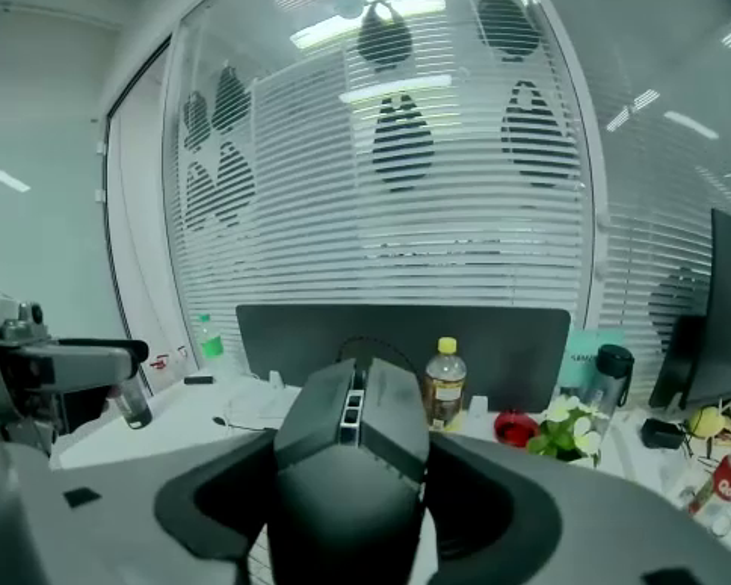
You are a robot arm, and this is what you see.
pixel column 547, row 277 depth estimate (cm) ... 39.7
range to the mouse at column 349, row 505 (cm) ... 6.5
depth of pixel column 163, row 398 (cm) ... 52.0
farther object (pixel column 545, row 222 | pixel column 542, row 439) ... pixel column 545, row 222
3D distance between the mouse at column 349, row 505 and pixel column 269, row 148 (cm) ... 73.7
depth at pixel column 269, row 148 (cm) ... 55.8
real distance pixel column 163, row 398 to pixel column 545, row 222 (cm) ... 110.5
